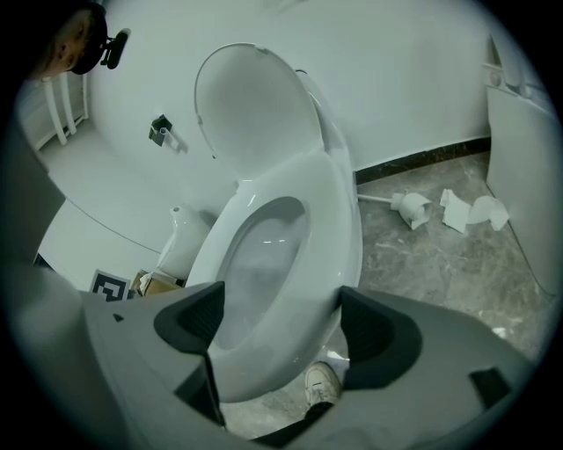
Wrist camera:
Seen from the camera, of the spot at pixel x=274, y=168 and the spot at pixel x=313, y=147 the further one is the spot at pixel x=274, y=168.
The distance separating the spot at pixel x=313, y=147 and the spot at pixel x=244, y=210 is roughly 0.239 m.
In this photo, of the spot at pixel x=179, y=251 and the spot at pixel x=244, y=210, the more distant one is the spot at pixel x=179, y=251.
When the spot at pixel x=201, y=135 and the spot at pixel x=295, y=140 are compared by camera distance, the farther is the spot at pixel x=201, y=135.
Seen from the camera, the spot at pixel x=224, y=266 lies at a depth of 0.282 m.
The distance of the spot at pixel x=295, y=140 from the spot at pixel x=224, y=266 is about 0.348 m.
